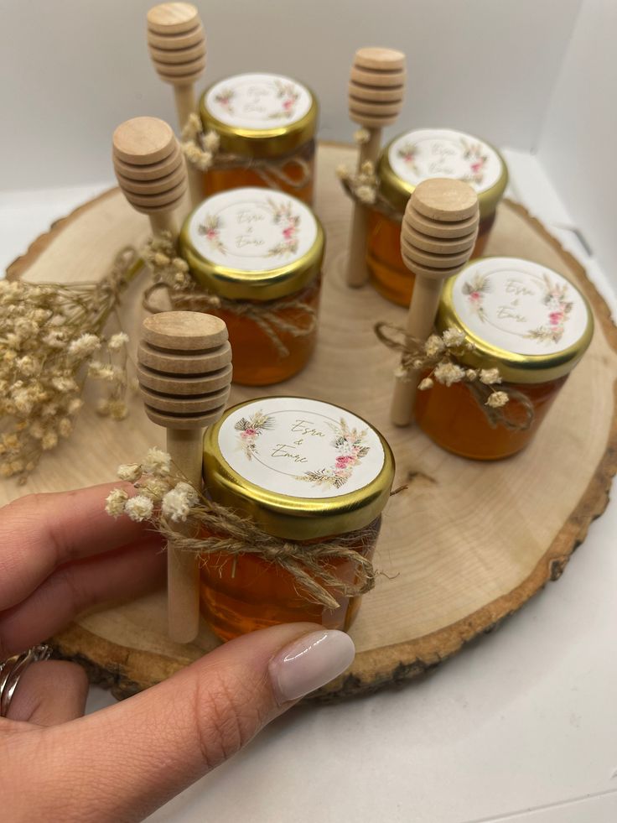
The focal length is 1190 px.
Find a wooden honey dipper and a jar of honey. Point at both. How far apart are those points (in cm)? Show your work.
Wooden honey dipper: pixel (185, 417), depth ≈ 25.8 cm
Jar of honey: pixel (291, 504), depth ≈ 27.1 cm
Offset in the image plane ≈ 3.0 cm
Depth offset = 27.1 − 25.8 = 1.3 cm
Distance = √(offset in the image plane² + depth offset²) = √(3.0² + 1.3²) = 3.3 cm
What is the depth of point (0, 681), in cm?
30.6
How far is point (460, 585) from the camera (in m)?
0.329
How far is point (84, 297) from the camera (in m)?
0.379
